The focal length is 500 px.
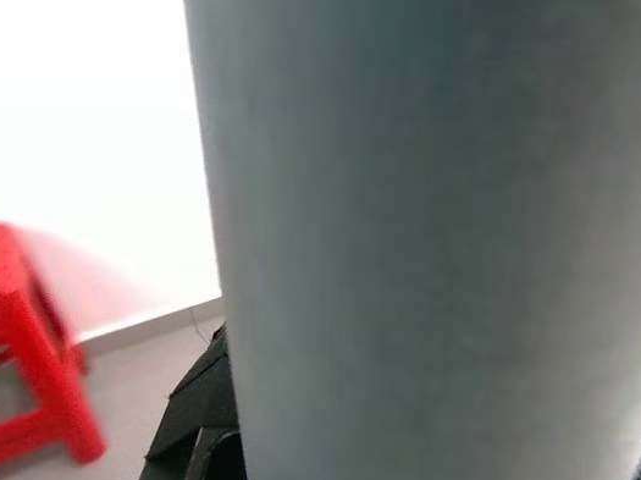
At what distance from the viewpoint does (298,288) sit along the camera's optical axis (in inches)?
1.97

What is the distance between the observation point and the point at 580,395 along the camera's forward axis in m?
0.050

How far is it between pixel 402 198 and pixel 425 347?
0.050 ft

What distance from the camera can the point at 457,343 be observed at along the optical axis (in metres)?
0.048

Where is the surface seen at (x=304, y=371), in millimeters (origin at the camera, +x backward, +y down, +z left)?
(-53, 14, 2)

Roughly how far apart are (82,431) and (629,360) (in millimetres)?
1102

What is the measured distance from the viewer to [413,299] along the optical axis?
47mm

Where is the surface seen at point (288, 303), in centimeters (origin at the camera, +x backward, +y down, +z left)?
(-5.1, 0.6, 0.3)

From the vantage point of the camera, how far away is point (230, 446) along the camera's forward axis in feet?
0.215

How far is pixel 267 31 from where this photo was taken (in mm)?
42

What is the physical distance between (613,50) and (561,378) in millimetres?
31

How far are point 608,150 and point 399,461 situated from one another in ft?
0.124

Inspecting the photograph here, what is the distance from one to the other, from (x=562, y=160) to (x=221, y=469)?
0.054m

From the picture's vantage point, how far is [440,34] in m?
0.040

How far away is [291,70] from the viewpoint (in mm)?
43

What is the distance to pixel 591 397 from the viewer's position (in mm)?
51

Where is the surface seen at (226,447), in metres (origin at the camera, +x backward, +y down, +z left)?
(-0.065, 0.027, 0.012)

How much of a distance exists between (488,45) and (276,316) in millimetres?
33
